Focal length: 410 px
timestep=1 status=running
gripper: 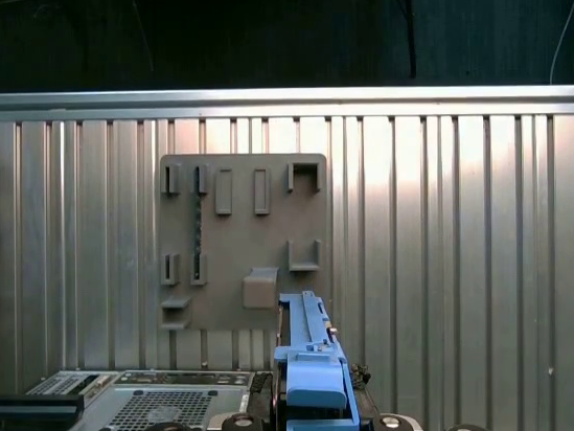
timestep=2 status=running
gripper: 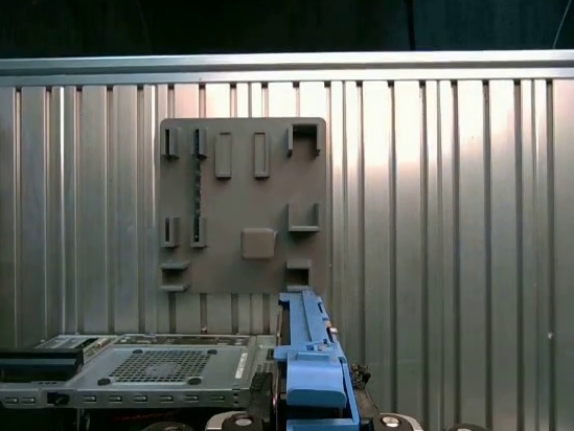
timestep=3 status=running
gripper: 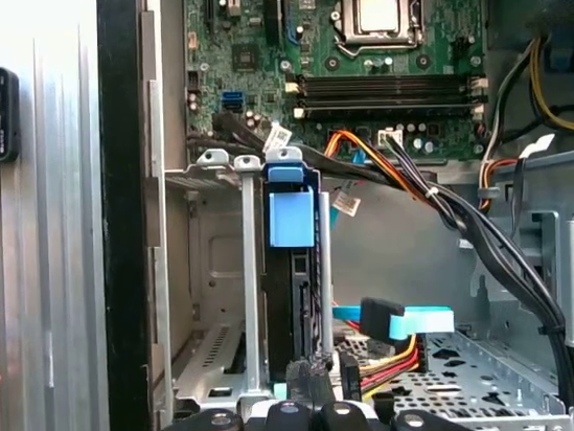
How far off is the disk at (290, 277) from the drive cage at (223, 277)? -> 15.9 cm.
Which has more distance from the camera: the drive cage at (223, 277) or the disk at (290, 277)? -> The drive cage.
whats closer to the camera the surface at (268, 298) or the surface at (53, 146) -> The surface at (268, 298).
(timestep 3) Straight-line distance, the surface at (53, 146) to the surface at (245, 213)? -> 24.3 cm.
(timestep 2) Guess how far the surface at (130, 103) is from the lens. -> 52.3 cm.
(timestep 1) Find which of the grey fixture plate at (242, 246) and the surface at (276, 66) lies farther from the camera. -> The surface at (276, 66).
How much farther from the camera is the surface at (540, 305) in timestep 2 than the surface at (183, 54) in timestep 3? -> 18.3 cm.
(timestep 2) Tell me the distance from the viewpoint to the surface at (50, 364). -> 37.7 cm.
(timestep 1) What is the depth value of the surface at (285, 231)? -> 51.1 cm.
